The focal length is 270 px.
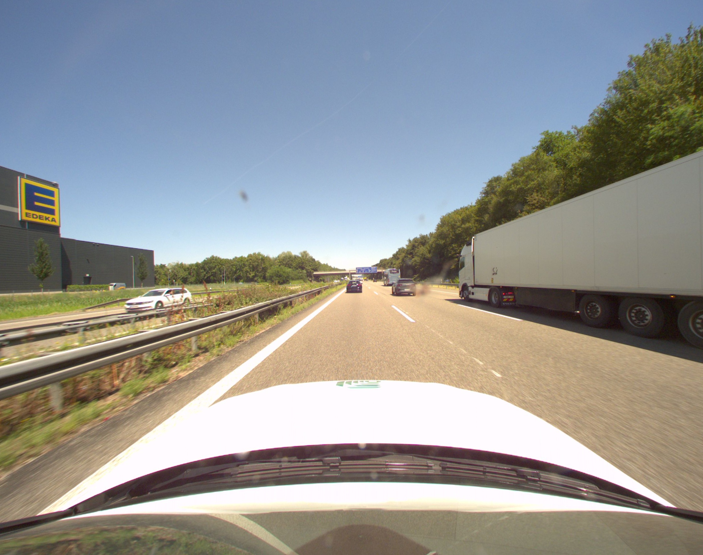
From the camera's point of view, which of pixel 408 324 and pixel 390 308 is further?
pixel 390 308

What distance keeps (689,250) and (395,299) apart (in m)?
15.5

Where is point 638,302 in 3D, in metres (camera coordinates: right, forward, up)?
(7.14, 6.76, -0.63)

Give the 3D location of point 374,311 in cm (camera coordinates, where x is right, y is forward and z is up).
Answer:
(109, 1278, -157)

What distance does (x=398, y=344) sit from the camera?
21.0 ft

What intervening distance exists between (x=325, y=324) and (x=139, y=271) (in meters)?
88.8

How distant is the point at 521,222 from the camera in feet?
37.2

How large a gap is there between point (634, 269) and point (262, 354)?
29.8ft

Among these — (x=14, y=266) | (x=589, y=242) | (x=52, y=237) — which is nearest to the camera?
(x=589, y=242)

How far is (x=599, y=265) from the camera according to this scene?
771cm

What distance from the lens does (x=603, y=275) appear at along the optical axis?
24.9 feet

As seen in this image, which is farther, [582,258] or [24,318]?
[24,318]

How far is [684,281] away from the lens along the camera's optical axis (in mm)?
5695

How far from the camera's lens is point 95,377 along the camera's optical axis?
11.9 feet

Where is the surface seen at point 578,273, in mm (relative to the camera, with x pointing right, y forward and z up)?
(7054, 8450, 137)

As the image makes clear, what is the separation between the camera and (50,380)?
2.86 metres

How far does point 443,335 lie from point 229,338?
542 centimetres

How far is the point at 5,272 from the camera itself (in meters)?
61.1

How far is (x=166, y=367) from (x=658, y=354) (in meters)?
8.70

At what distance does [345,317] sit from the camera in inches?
435

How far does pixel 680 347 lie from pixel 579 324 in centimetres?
289

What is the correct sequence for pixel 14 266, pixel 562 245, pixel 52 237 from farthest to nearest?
pixel 52 237, pixel 14 266, pixel 562 245

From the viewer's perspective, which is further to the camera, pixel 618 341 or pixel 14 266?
pixel 14 266
